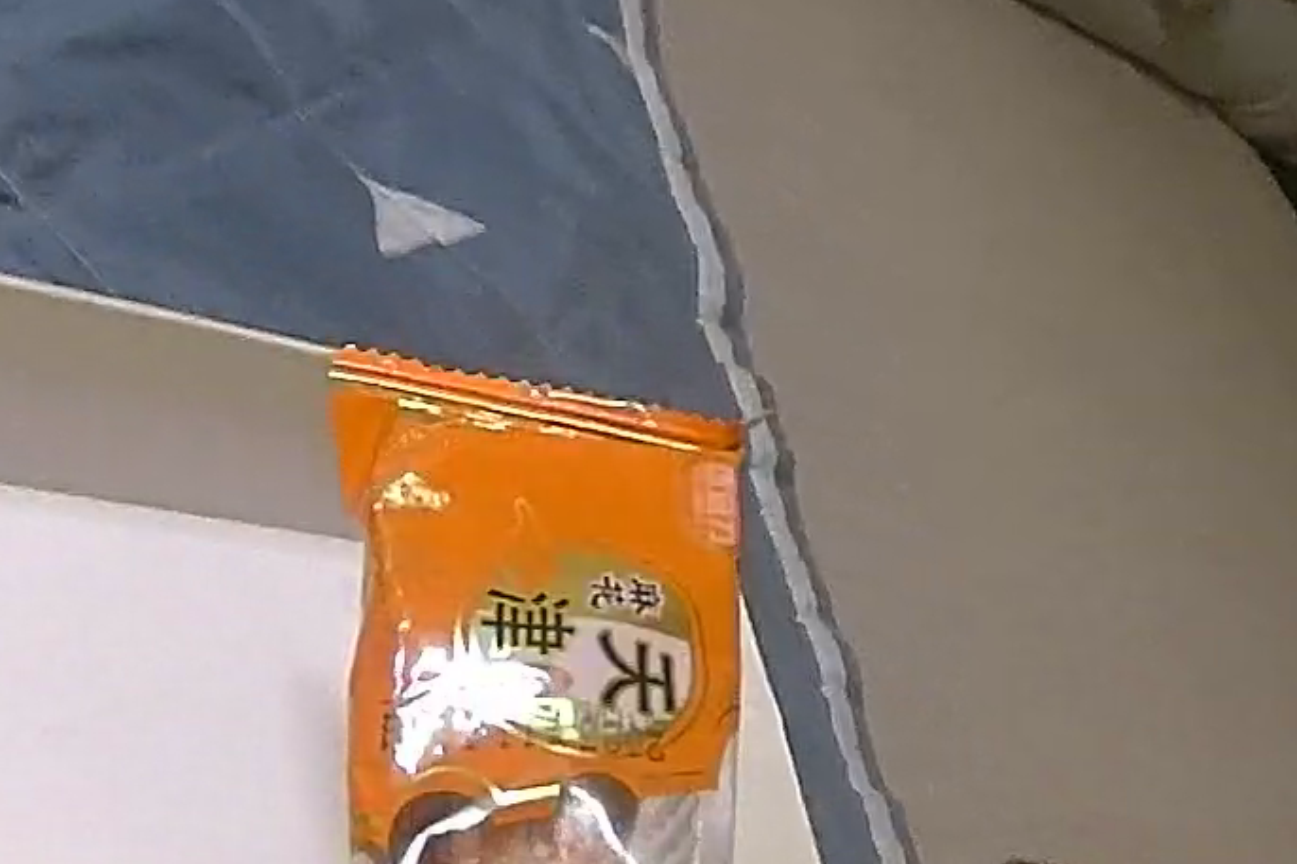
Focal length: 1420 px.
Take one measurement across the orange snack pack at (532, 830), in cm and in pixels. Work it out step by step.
Real size ≈ 3.9 cm
Opposite edges: (352, 830), (728, 830)
Size in pixels = 728 − 352 = 376 px
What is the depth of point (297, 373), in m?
0.27
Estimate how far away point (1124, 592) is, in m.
0.57
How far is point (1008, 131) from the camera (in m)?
0.80
